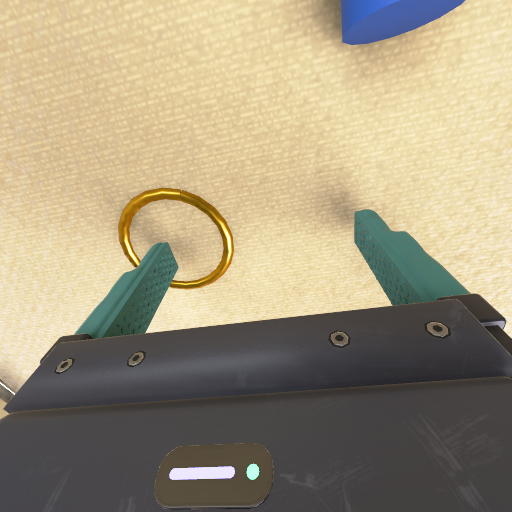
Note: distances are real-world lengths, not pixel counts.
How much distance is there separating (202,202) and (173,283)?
0.069m

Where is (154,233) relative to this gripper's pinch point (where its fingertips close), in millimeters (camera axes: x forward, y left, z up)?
(12, 69, 6)

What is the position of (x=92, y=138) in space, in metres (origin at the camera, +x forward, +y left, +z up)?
(0.135, 0.088, 0.063)

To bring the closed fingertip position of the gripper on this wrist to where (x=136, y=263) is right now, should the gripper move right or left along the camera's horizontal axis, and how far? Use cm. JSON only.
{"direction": "left", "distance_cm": 8.6}

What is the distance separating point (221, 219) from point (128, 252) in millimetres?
70

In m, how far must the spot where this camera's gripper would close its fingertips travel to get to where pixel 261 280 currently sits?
0.040

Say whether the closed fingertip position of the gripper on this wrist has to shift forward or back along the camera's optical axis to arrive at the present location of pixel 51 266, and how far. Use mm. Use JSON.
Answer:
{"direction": "forward", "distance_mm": 30}

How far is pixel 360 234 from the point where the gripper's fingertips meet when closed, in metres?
0.057

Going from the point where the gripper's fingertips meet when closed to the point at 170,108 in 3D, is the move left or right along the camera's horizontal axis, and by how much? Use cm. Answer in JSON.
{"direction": "left", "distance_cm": 4.5}

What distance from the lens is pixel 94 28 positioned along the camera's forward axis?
0.363 feet

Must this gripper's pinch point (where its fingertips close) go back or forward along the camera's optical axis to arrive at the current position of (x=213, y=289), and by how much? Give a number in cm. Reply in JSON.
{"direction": "forward", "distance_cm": 3.6}

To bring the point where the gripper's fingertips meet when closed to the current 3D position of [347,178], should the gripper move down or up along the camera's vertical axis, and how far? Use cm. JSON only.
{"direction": "up", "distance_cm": 3.5}

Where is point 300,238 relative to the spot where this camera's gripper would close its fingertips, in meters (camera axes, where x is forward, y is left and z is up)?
(0.011, -0.027, 0.003)

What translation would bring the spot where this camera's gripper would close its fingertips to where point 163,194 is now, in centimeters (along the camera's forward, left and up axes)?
(-0.5, 5.6, 2.7)

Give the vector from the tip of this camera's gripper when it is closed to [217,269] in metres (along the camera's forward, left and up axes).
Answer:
(0.024, 0.029, -0.018)

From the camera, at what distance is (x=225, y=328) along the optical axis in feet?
0.219

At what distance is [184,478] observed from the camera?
40mm

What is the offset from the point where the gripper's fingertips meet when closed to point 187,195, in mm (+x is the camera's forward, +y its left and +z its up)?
(-4, 42, 27)

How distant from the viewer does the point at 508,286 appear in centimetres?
17.8

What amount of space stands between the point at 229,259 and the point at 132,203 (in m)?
0.069
